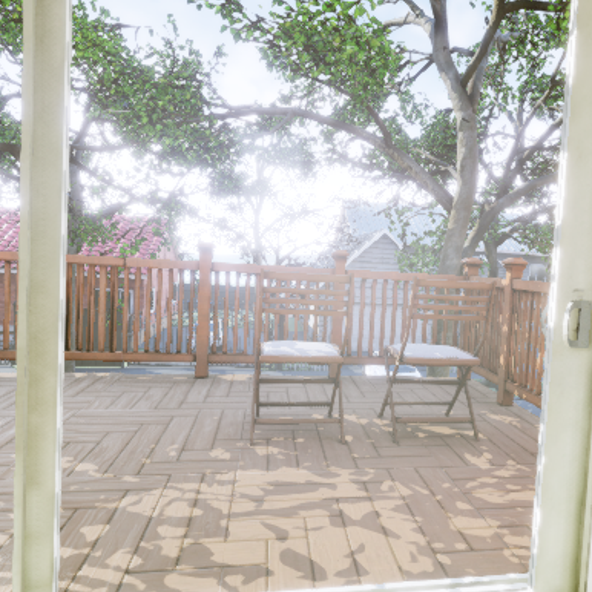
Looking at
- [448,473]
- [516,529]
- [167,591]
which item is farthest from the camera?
[448,473]

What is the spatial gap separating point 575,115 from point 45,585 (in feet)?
5.61

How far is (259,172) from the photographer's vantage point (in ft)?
117

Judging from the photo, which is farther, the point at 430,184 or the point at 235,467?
the point at 430,184

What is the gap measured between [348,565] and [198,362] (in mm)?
2734

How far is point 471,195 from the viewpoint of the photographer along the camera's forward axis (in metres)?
9.05

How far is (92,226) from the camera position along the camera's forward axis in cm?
1376

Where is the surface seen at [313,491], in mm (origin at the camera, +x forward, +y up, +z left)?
(2147, -848, -95)

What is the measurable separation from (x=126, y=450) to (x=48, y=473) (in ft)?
4.95

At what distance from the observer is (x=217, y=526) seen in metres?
1.88

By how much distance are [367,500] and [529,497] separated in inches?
28.8

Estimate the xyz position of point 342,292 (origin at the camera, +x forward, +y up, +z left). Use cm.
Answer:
(257, 2, -27)

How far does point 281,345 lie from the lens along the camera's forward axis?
282 cm

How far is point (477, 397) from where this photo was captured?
3.70 metres

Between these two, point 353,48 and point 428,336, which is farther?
point 428,336

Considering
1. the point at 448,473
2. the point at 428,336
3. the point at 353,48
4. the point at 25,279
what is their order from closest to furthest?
1. the point at 25,279
2. the point at 448,473
3. the point at 353,48
4. the point at 428,336

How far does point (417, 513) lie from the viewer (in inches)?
76.6

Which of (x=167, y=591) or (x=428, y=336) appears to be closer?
(x=167, y=591)

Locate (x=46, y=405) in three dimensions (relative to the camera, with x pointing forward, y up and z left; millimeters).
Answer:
(1181, -242, 535)

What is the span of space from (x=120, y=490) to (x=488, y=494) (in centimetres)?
158

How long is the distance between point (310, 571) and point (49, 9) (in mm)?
1662

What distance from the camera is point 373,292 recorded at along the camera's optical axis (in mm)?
4215

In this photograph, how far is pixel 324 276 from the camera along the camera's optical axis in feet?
8.33
